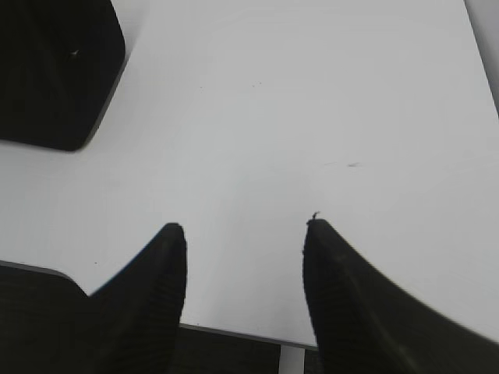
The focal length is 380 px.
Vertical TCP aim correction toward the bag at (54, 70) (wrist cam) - up
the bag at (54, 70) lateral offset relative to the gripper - left by 5.9 inches
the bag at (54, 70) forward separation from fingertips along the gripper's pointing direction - 8.7 inches
